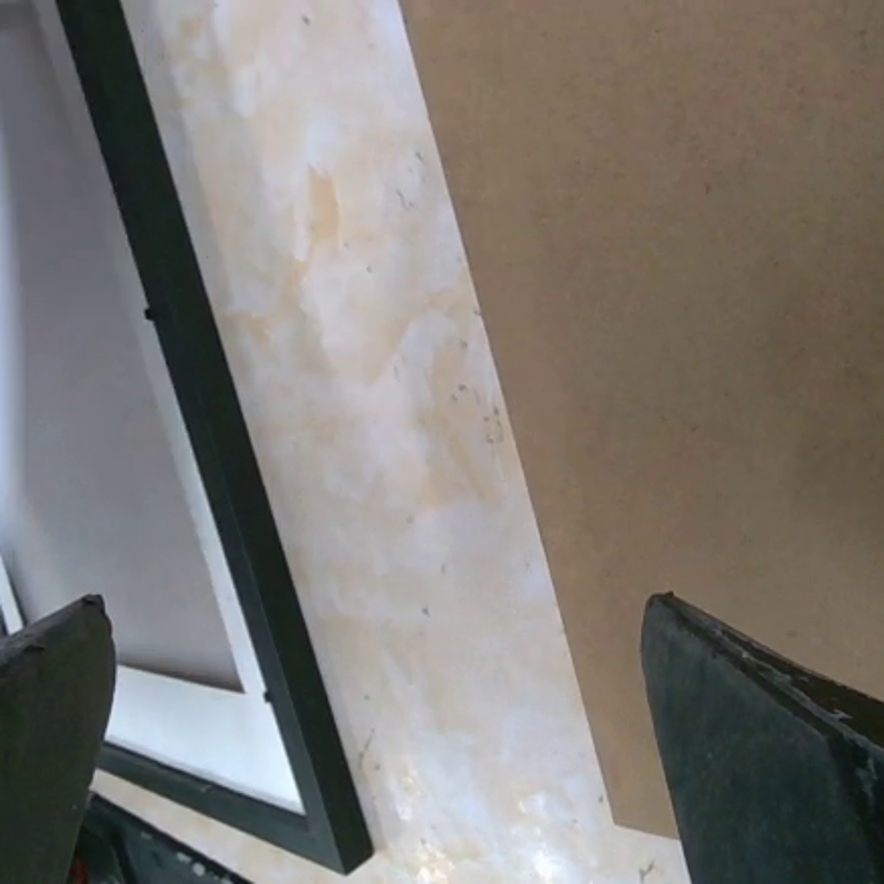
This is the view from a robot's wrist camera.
axial distance tip to the brown cardboard sheet at (862, 227): 4.7 cm
the brown cardboard sheet at (862, 227) side relative to gripper (left/right): right
